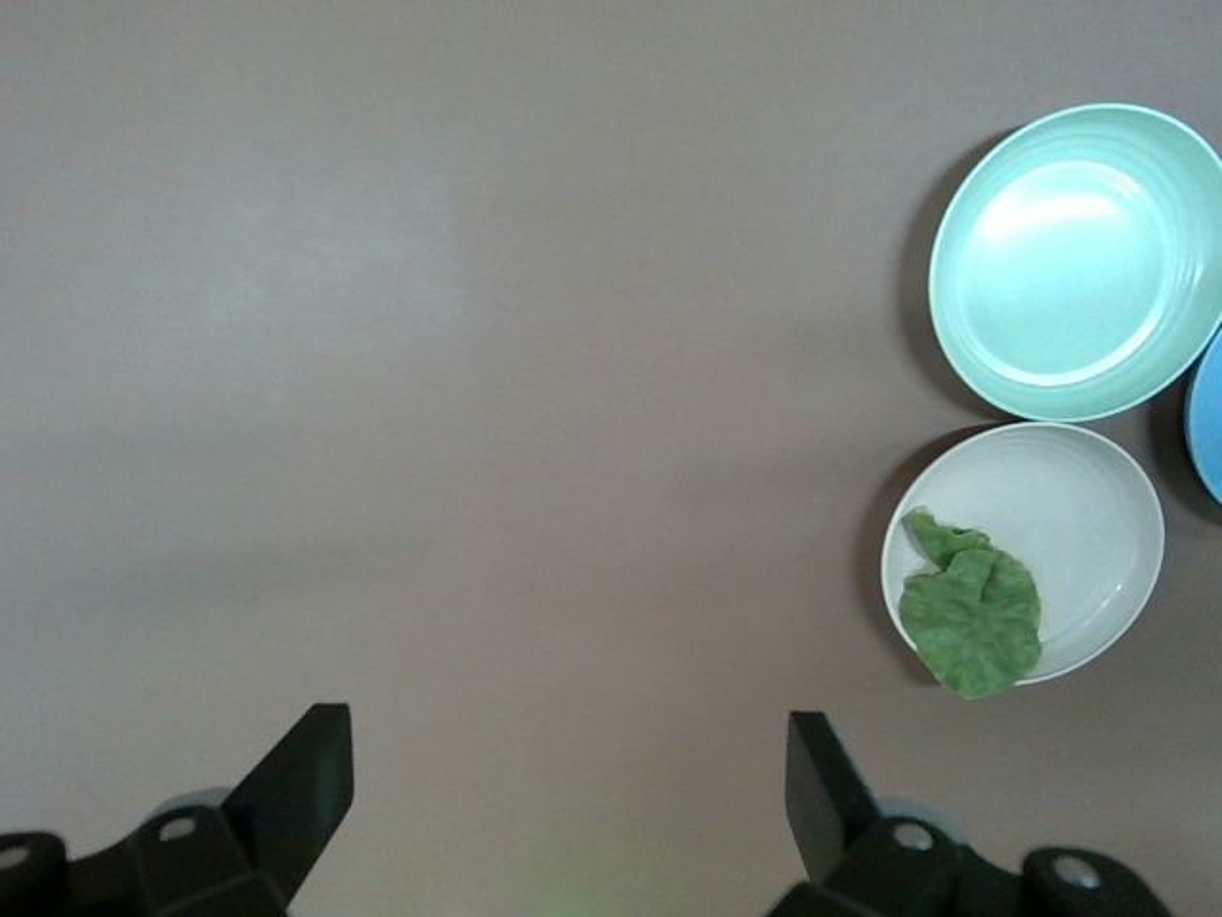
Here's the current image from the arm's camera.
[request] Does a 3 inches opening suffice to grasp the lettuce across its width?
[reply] no
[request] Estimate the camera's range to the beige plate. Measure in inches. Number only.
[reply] 20.9
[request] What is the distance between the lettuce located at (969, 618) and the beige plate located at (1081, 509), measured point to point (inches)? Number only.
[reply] 4.4
